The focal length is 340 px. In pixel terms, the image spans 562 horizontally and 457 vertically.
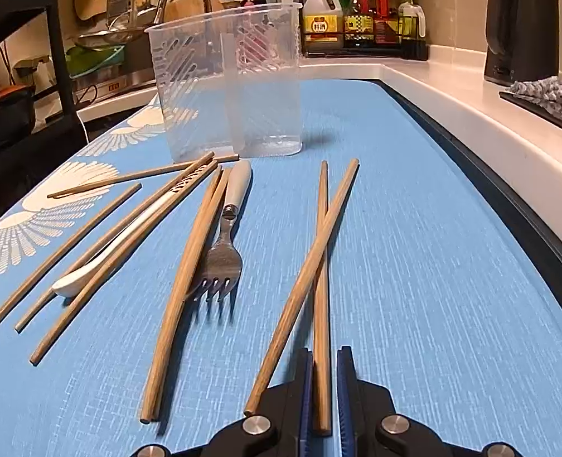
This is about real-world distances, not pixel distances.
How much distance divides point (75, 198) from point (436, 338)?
0.36m

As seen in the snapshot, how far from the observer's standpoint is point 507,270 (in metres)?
0.15

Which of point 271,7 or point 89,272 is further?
point 271,7

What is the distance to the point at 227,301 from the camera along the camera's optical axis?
0.16 m

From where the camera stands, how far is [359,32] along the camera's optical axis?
1012mm

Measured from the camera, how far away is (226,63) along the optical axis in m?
0.30

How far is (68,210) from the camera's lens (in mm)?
304

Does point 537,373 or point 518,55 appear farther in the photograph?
point 518,55

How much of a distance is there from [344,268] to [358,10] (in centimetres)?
113.8

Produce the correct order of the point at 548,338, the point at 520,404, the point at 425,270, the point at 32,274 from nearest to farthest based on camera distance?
1. the point at 520,404
2. the point at 548,338
3. the point at 425,270
4. the point at 32,274

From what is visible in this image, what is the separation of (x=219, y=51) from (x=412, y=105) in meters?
0.31

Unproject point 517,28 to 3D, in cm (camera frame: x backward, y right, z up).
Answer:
(-41.8, 39.1, 37.4)

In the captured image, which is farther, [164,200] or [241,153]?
[241,153]

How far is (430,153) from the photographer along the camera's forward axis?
1.003 ft

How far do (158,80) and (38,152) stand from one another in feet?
2.09

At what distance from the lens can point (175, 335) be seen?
0.15m

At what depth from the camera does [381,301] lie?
5.92 inches

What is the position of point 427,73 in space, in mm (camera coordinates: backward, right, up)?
(-553, 261, 299)

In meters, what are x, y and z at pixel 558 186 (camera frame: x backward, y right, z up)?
(-0.147, 0.155, 0.030)

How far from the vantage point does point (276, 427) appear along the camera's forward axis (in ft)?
0.24

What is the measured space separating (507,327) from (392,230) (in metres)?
0.09

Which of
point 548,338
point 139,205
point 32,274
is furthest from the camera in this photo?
point 139,205

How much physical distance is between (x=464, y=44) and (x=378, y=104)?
1.682 feet
